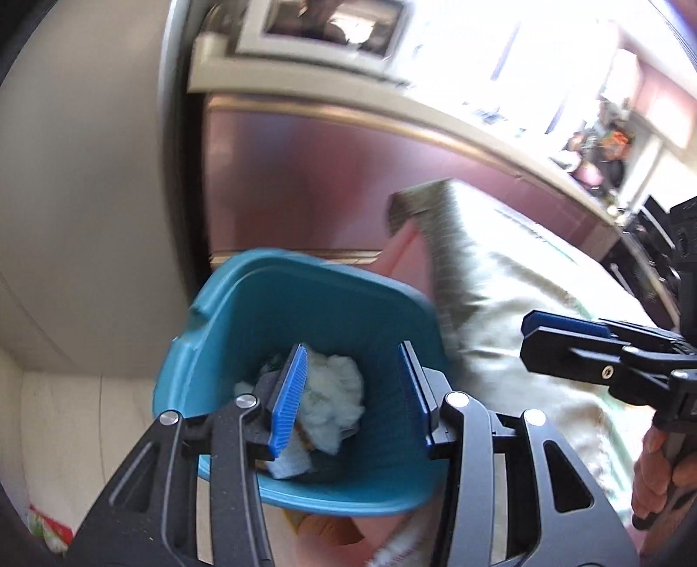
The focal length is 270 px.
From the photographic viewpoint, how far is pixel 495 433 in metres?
0.06

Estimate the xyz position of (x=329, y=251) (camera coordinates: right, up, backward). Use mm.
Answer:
(-49, 65, -581)

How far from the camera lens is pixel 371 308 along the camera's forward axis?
0.23 metres

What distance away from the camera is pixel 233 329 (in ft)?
0.68

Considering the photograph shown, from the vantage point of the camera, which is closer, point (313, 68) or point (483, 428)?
point (483, 428)

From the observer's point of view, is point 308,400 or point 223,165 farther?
point 223,165

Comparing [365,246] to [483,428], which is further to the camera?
[365,246]

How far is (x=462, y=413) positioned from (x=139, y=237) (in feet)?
1.36

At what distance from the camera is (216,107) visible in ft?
0.92

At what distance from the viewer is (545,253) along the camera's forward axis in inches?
11.09

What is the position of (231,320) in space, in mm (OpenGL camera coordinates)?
(-98, -32, -202)

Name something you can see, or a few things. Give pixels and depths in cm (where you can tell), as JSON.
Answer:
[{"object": "grey refrigerator", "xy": [87, 175]}, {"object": "tabletop", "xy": [514, 305], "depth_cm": 17.5}]

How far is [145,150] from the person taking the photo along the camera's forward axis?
214mm

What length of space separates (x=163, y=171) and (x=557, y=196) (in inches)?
40.39

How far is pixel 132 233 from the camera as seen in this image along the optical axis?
0.913 feet

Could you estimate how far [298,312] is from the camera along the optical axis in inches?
9.15

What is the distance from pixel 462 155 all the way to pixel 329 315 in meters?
0.44

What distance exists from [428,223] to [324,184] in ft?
0.69
